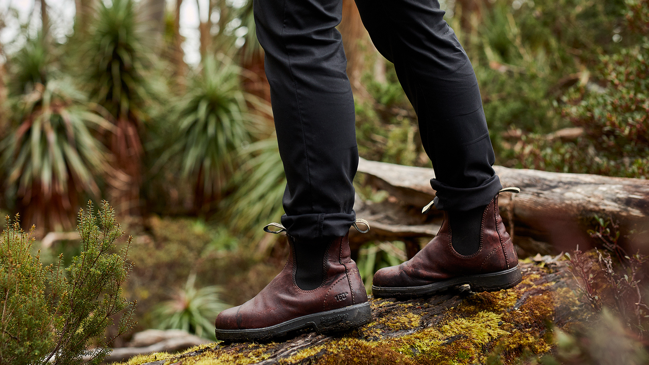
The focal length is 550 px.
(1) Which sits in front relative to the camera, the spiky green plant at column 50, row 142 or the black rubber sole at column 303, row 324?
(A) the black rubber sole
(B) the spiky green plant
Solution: (A) the black rubber sole
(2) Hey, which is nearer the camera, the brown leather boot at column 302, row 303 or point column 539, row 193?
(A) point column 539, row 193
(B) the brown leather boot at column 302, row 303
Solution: (B) the brown leather boot at column 302, row 303
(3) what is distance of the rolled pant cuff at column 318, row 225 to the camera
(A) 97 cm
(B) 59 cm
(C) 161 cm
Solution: (A) 97 cm
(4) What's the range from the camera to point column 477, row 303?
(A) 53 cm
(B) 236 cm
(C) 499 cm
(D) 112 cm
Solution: (D) 112 cm
